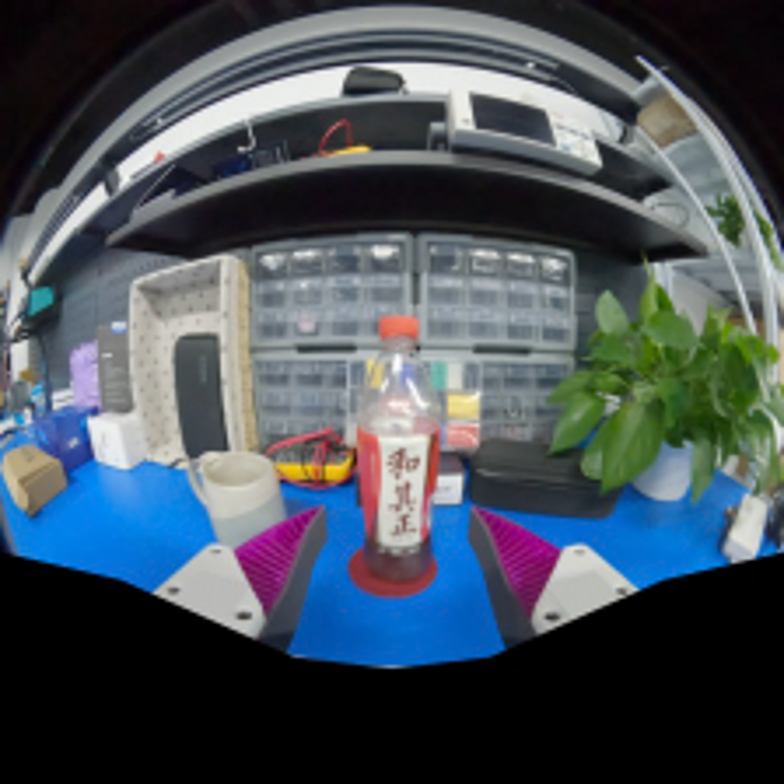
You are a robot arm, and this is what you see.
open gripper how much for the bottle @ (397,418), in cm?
around 5.3 cm
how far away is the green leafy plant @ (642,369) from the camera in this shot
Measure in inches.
around 11.2 in
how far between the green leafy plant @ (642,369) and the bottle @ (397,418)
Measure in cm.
around 32.3 cm
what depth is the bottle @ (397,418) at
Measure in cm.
around 19.7 cm
